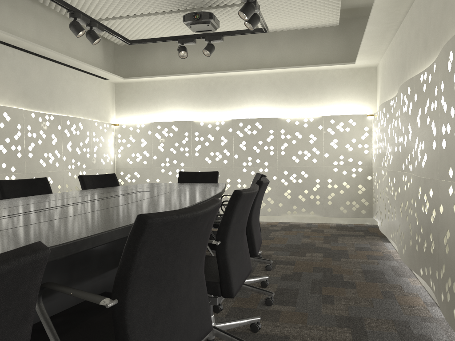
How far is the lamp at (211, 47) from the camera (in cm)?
383.9
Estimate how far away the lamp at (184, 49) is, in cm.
389.8
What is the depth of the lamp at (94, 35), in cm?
342.4
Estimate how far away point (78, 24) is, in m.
3.144
